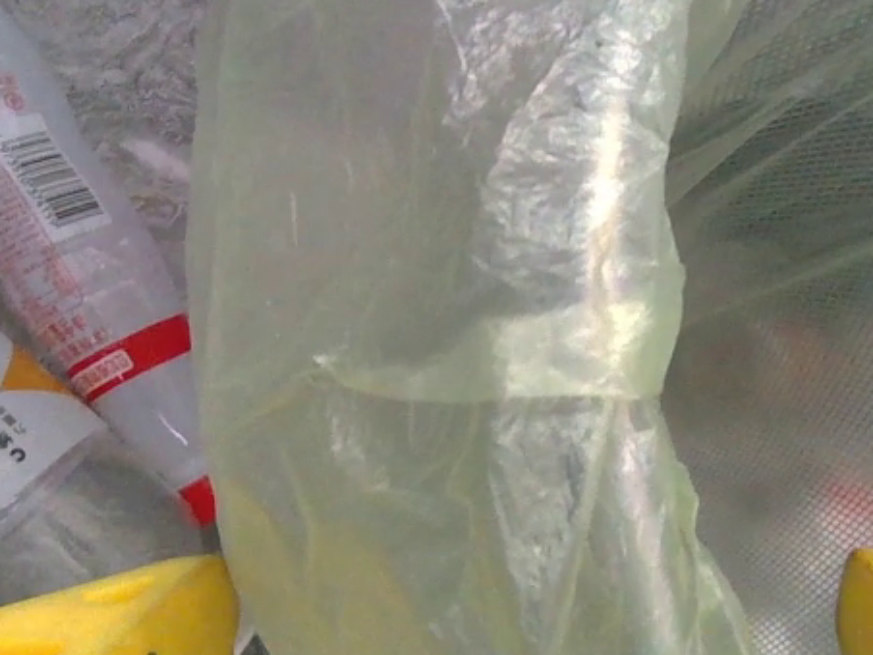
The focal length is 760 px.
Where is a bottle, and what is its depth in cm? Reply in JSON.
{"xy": [56, 232], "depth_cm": 26.3}
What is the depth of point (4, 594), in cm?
26.3
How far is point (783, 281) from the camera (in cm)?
32.1
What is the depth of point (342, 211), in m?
0.079
